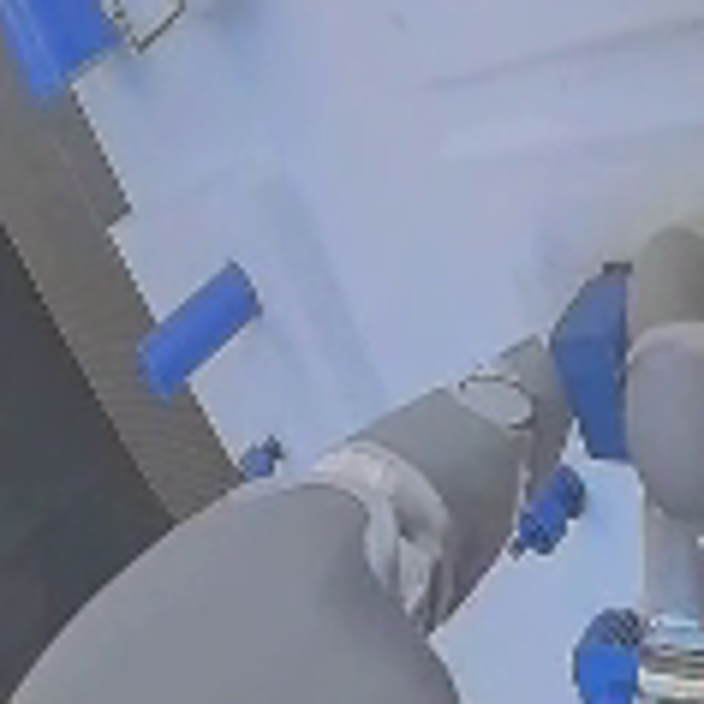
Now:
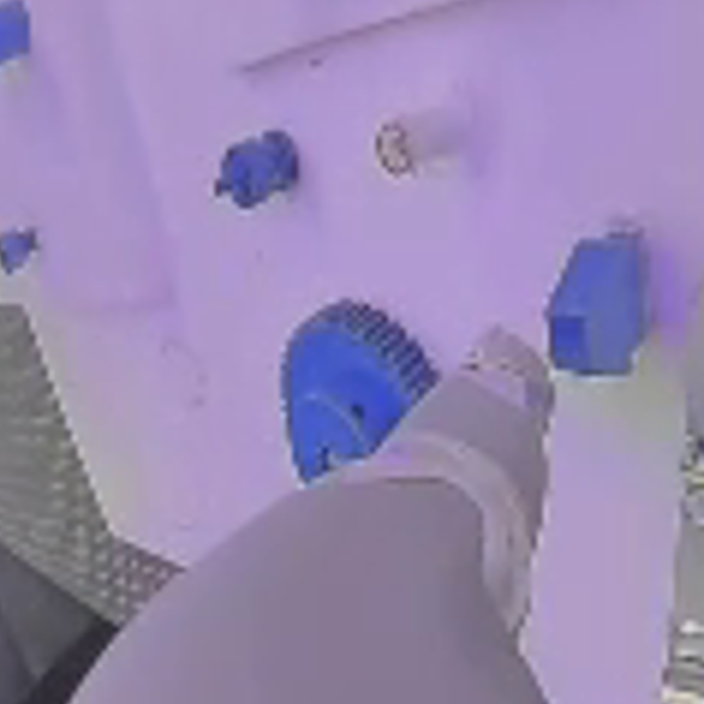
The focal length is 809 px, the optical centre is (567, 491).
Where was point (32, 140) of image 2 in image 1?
[272, 375]
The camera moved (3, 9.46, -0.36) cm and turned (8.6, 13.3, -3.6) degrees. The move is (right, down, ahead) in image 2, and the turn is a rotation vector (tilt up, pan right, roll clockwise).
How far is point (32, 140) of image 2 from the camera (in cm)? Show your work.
Same point in image 1: (272, 375)
Lens distortion: too large to triangulate
Depth ≈ 23.3 cm
